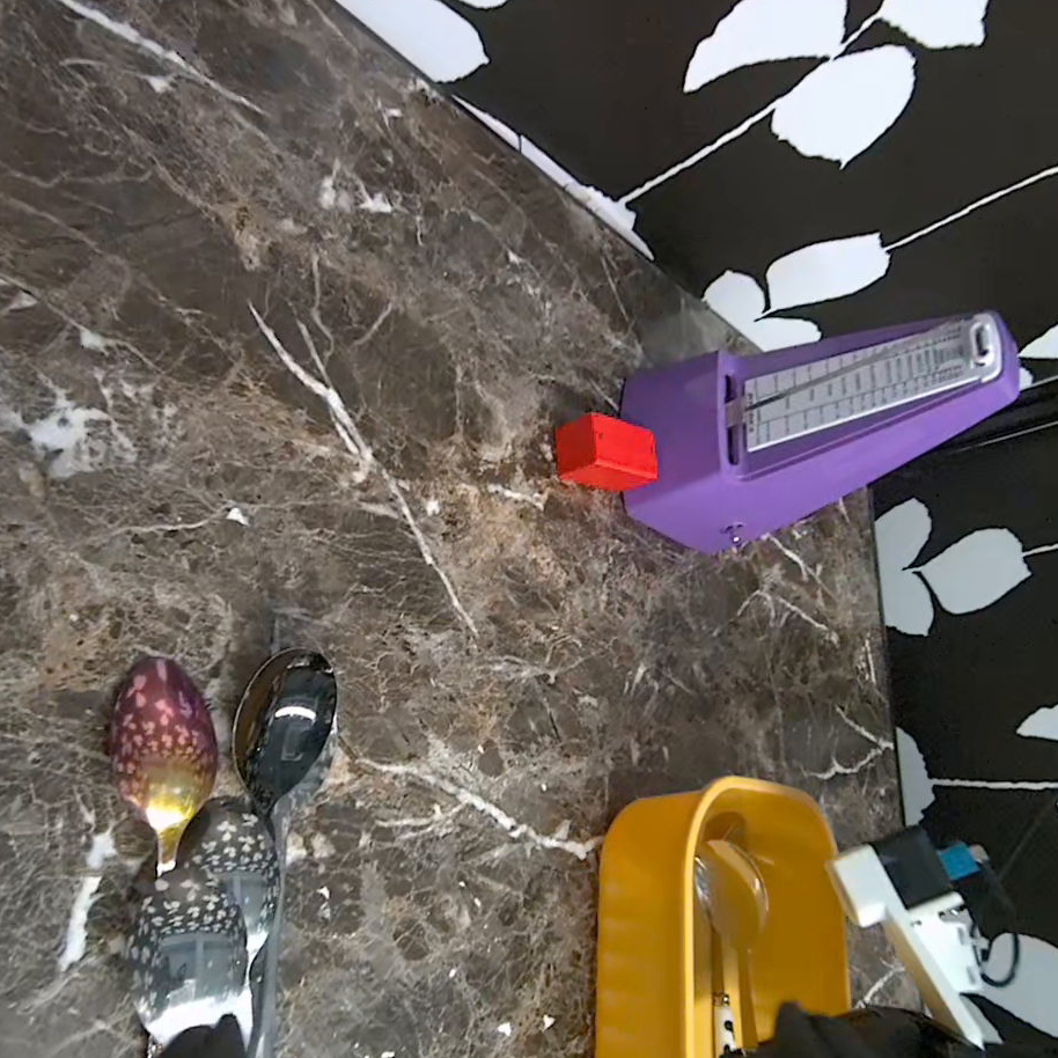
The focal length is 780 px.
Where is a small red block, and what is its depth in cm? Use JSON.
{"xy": [603, 452], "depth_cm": 43.0}
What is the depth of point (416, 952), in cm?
33.0
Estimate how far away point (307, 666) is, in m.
0.280
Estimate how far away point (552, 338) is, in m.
0.464
